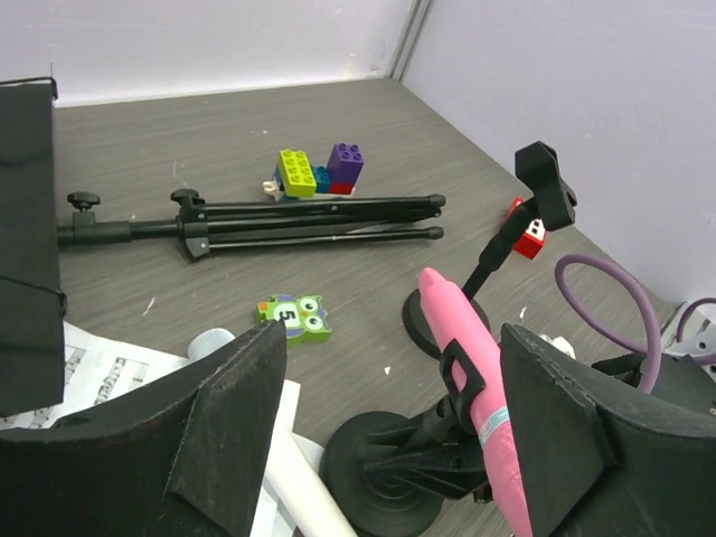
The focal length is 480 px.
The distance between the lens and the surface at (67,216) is 51.4cm.
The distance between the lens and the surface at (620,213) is 78.9cm.
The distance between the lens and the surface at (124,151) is 60.8cm.
